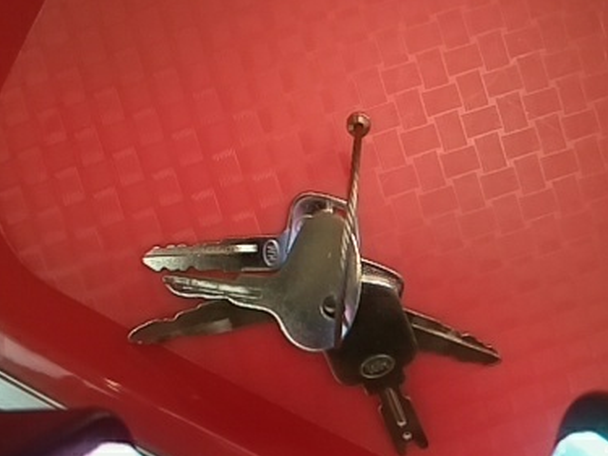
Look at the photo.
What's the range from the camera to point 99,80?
About 14.1 centimeters
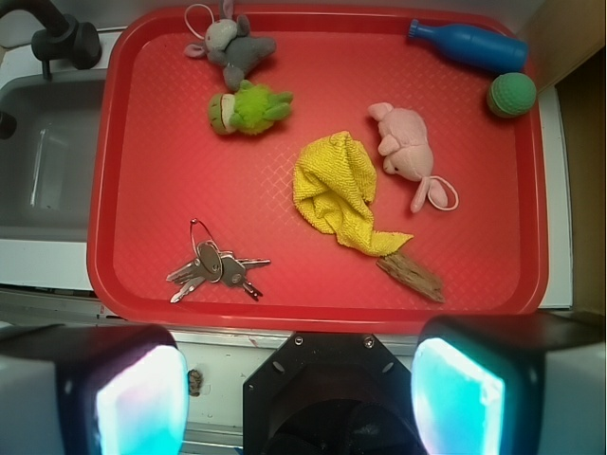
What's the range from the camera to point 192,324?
About 26.5 centimeters
